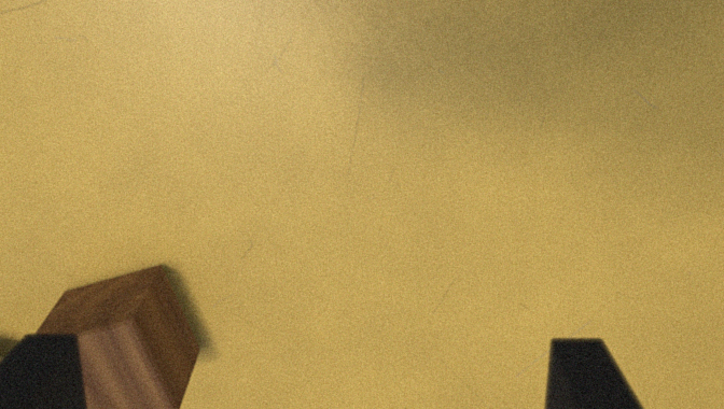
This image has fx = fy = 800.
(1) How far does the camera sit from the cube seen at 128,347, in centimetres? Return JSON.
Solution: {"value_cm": 28.3}
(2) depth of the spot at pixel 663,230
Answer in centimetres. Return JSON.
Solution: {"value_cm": 30.7}
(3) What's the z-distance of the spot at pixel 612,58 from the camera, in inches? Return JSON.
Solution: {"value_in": 11.0}
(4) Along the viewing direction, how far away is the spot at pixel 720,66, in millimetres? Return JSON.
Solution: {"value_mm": 280}
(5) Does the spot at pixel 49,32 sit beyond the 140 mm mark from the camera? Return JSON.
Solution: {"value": true}
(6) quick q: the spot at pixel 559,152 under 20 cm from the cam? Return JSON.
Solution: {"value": false}
